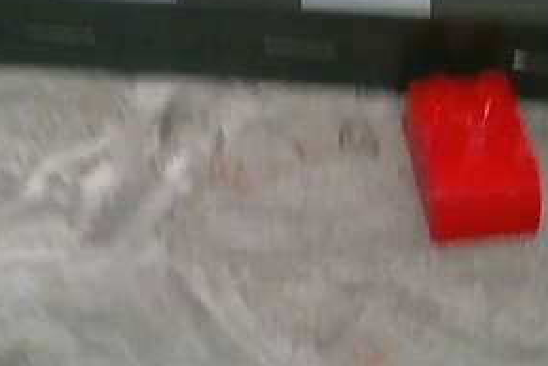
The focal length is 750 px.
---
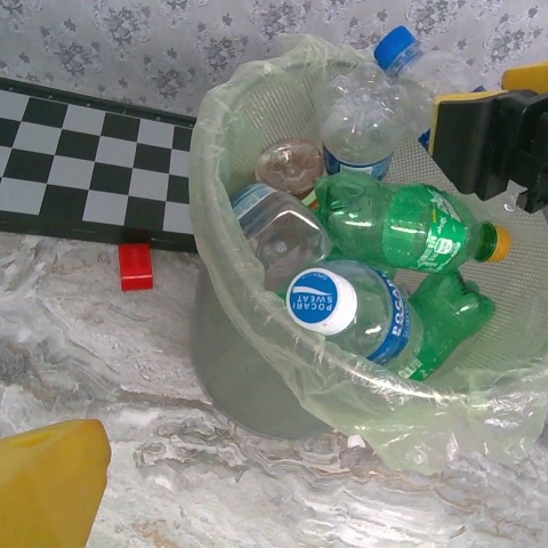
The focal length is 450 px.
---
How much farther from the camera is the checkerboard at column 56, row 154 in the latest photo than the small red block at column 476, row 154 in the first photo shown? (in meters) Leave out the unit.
0.262

